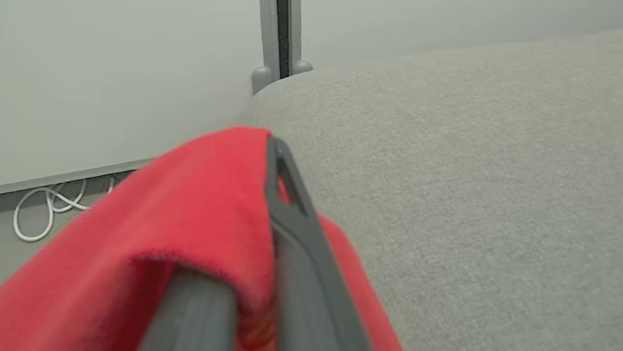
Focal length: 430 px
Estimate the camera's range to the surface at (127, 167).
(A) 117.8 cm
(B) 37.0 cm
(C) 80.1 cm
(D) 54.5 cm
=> (C)
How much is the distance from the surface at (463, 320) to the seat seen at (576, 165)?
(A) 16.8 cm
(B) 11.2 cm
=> (A)
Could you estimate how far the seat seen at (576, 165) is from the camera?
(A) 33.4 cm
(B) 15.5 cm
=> (A)
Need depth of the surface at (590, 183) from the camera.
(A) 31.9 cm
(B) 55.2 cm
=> (A)
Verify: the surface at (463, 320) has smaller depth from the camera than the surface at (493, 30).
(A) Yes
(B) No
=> (A)
